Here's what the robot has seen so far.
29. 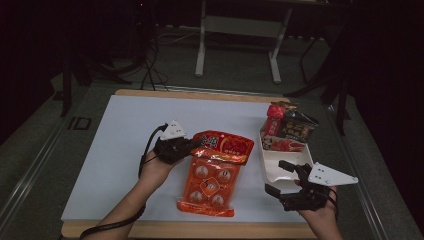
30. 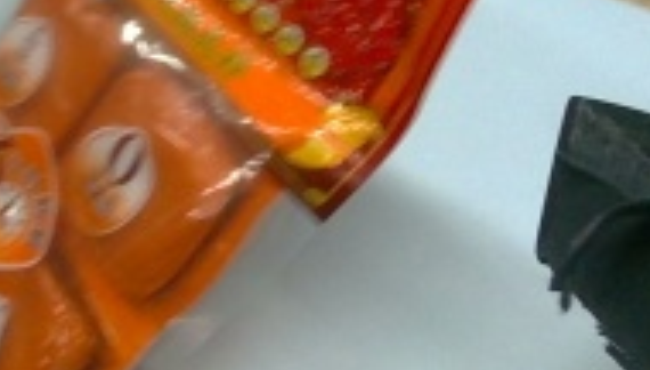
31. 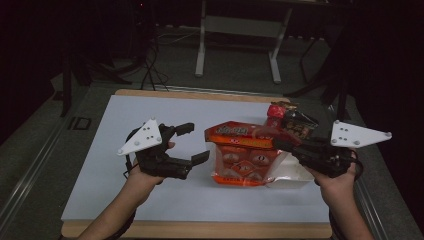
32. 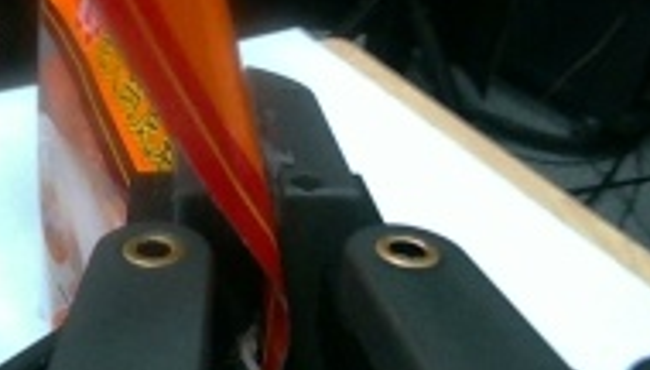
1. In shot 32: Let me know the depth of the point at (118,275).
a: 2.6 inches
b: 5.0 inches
a: 2.6 inches
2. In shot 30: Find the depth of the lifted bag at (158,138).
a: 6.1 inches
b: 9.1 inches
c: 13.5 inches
b: 9.1 inches
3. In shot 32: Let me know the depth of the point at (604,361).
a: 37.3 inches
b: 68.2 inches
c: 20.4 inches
c: 20.4 inches
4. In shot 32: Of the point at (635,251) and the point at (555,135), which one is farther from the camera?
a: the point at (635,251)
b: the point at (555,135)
b: the point at (555,135)
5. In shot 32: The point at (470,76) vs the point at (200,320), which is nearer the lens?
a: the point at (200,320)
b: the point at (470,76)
a: the point at (200,320)
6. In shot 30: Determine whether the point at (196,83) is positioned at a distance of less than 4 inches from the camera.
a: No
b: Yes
a: No
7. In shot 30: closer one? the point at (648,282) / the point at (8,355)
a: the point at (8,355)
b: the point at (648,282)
b: the point at (648,282)
